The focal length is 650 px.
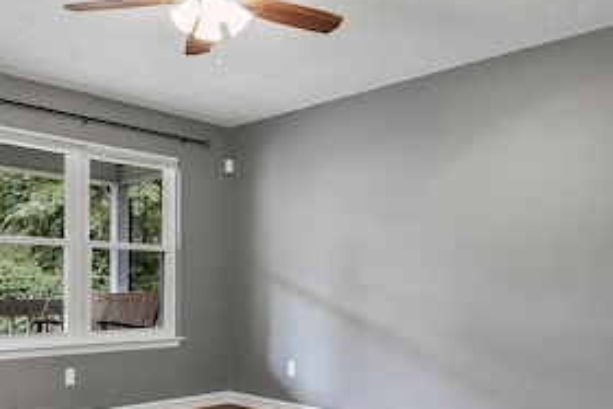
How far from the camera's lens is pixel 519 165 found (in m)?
4.31

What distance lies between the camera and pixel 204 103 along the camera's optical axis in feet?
17.6

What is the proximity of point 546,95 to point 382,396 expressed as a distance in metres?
2.28

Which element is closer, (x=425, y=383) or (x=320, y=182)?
(x=425, y=383)

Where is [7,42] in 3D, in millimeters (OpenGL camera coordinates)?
(-1838, 980, -3946)

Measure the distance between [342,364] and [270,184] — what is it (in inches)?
66.5

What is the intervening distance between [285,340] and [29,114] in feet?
8.81

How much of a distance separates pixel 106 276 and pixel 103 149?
1.03 meters

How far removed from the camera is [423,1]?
11.9ft

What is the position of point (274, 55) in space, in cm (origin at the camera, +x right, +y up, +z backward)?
(-23, 93, -433)

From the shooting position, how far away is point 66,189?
483cm

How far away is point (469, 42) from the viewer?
4.24 m

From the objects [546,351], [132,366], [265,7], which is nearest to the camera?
[265,7]

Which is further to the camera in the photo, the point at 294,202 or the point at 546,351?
the point at 294,202

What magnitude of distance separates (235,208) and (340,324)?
1580mm

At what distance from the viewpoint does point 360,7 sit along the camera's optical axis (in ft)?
12.1

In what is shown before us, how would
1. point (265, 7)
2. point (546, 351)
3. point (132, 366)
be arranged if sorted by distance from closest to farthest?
point (265, 7)
point (546, 351)
point (132, 366)

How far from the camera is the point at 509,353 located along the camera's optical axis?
4.18 meters

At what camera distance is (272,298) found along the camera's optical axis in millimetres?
5573

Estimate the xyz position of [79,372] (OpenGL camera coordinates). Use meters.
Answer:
(-1.73, -1.28, -4.64)

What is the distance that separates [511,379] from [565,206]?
3.62ft

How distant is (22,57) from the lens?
4212 millimetres

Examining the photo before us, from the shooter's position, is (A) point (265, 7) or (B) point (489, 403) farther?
(B) point (489, 403)
